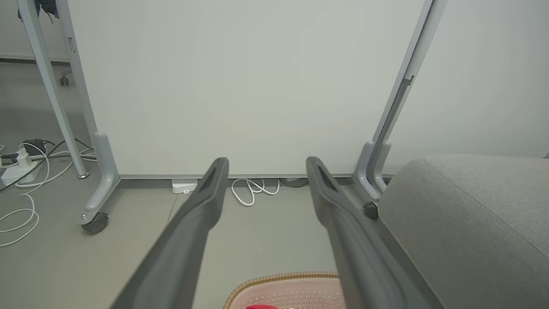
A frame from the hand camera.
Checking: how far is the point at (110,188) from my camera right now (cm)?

67.1 centimetres or so.

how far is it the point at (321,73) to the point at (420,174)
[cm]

40.5 centimetres

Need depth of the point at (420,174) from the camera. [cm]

Its depth is about 53.4 centimetres.

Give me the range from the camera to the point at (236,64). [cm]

Around 60.5 centimetres.

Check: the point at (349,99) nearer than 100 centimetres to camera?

yes

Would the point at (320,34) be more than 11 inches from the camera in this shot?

yes

